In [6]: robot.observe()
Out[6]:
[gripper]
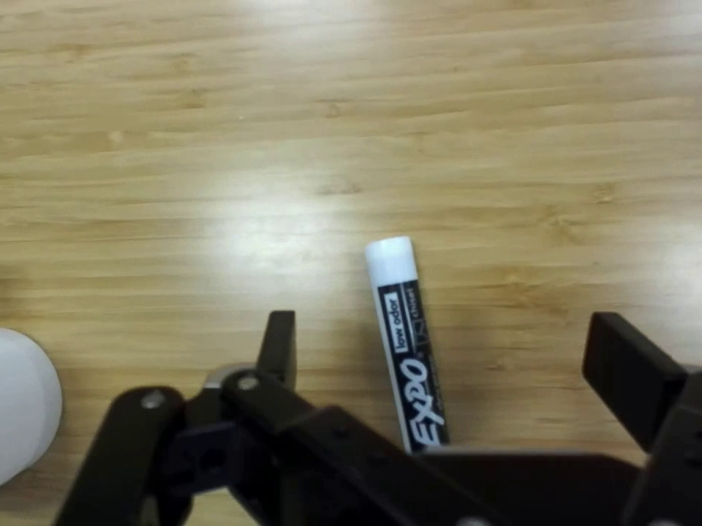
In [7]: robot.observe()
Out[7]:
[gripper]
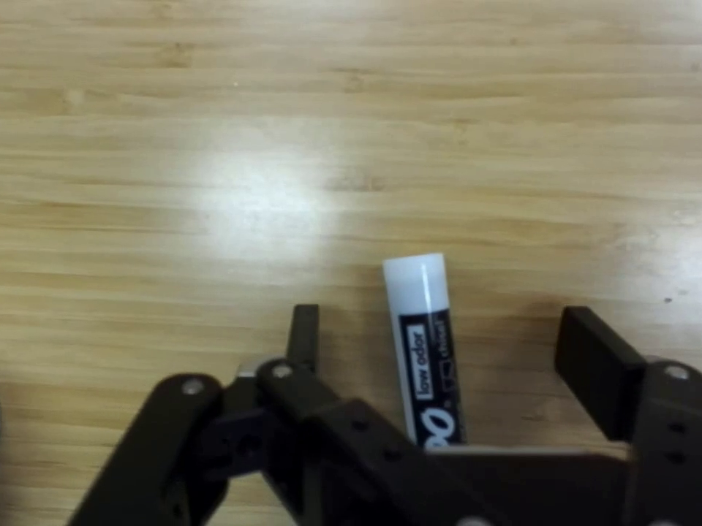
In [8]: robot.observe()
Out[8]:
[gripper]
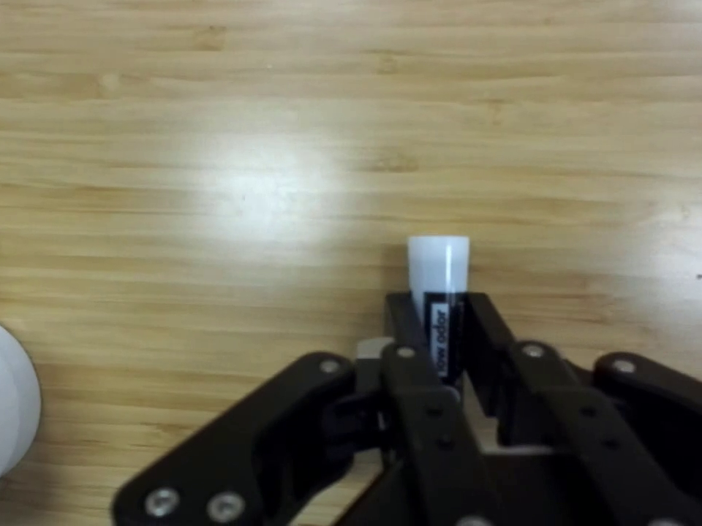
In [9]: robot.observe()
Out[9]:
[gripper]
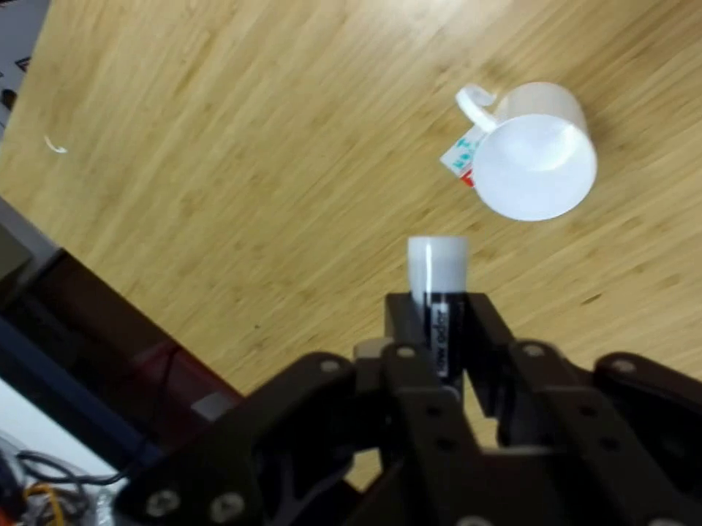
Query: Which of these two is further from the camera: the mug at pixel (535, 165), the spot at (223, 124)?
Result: spot at (223, 124)
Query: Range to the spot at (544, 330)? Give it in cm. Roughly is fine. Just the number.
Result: 51
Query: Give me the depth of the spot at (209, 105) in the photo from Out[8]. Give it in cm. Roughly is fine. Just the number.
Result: 18
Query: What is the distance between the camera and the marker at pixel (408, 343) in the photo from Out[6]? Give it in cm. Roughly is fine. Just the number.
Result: 19
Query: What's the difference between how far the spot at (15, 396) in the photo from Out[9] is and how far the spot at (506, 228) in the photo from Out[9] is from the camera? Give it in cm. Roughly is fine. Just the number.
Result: 19
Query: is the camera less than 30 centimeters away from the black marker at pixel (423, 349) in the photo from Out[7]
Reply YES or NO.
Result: YES
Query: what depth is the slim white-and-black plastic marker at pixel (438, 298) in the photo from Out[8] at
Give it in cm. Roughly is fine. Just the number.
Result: 16
